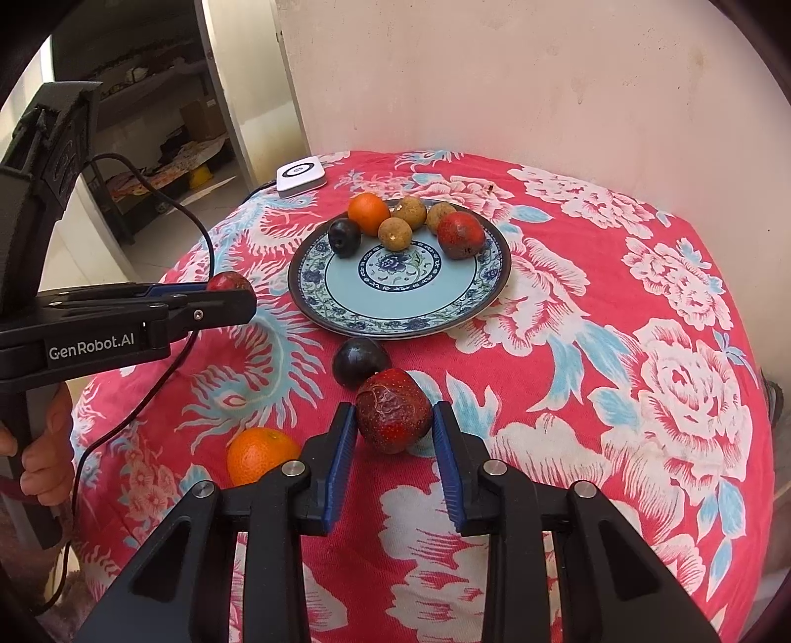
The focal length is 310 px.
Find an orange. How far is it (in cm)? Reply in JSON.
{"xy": [261, 454], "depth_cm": 10.6}
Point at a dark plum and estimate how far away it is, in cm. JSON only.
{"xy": [360, 362], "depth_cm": 13.5}
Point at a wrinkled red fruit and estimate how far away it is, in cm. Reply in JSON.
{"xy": [394, 410], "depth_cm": 10.7}
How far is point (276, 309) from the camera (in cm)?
19.6
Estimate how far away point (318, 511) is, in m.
0.067
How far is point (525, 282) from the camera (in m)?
0.187
